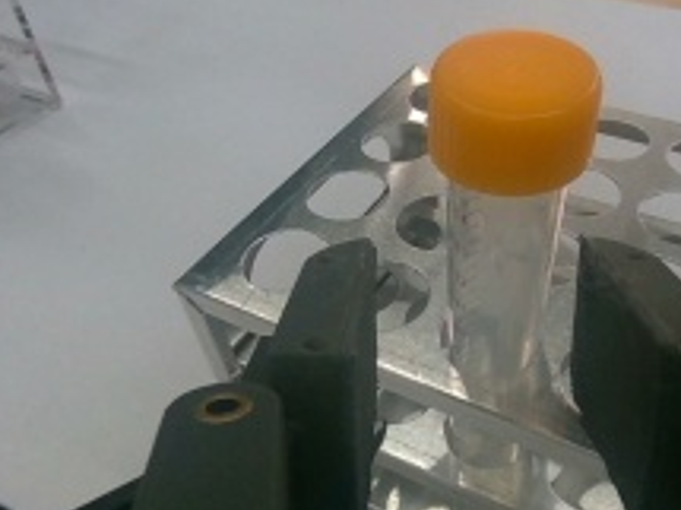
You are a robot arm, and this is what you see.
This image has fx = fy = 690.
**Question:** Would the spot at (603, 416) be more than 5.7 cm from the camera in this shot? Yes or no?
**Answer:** yes

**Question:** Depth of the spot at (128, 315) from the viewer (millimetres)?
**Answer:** Around 248 mm.

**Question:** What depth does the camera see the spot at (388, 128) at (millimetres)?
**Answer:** It's 177 mm away.

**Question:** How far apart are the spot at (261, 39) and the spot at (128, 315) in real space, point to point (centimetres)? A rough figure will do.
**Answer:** Estimated: 21 cm.

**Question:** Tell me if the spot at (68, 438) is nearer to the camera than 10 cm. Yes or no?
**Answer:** no

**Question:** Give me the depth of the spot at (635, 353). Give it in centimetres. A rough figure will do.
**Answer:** 8 cm from the camera.

